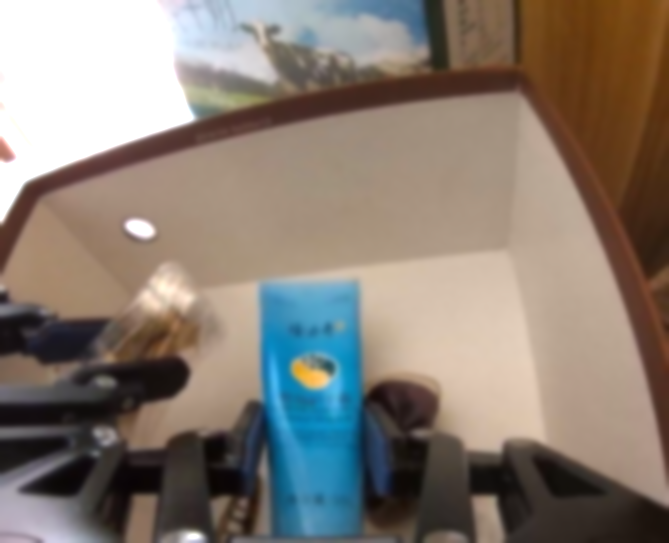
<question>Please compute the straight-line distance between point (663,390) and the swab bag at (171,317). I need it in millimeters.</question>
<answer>The distance is about 169 millimeters.</answer>
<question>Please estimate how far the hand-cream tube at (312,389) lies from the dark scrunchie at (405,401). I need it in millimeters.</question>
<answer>47 millimeters or so.</answer>
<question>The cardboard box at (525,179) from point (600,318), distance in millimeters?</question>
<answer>The distance is about 85 millimeters.</answer>
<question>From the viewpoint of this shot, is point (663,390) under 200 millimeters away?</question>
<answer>Yes.</answer>
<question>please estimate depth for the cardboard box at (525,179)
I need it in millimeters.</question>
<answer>Close to 183 millimeters.</answer>
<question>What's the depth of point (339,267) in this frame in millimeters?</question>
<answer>259 millimeters or so.</answer>
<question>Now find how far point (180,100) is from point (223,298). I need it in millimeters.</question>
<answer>Looks like 300 millimeters.</answer>
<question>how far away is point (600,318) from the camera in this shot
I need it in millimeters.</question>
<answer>118 millimeters or so.</answer>
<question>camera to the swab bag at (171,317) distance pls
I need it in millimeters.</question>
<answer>That's 172 millimeters.</answer>
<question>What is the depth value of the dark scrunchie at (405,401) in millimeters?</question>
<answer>172 millimeters or so.</answer>
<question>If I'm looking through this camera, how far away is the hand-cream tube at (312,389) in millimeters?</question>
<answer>That's 144 millimeters.</answer>
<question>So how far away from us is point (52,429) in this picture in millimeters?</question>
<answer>Looks like 98 millimeters.</answer>
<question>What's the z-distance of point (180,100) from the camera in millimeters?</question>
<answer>I'd say 457 millimeters.</answer>
